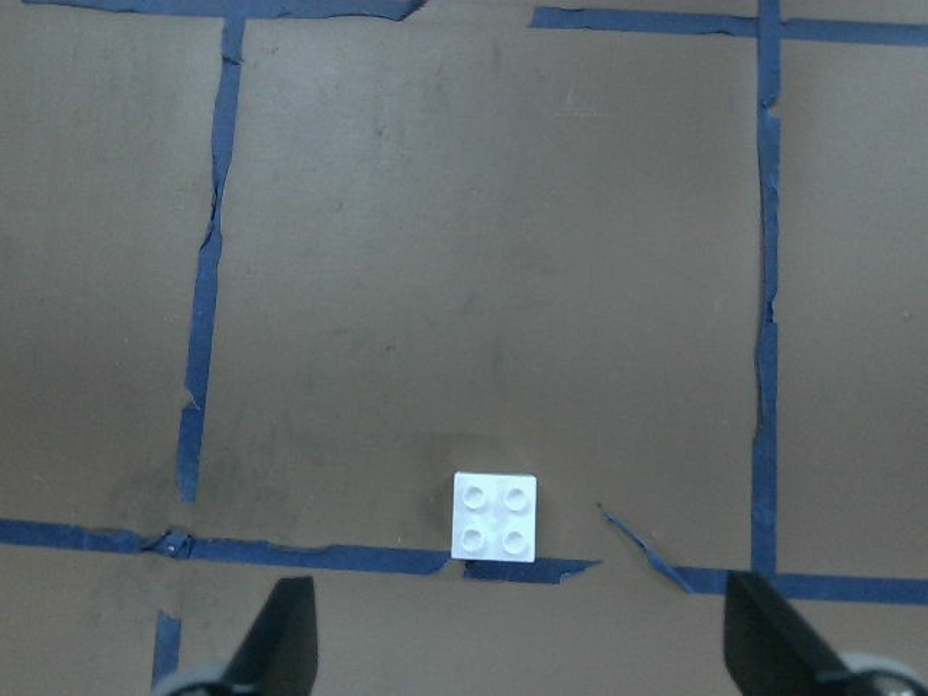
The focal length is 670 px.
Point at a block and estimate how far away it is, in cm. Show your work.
Location: (495, 503)
Opposite edges: (492, 560), (496, 475)
Size in pixels = √((496 − 492)² + (560 − 475)²) = 85 px
True size ≈ 3.2 cm
Distance from the camera = focal length × true size / size in pixels = 670 × 3.2 / 85 = 25.2 cm
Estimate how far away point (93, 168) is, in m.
0.30
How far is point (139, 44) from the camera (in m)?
0.31
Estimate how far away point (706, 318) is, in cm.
28.4
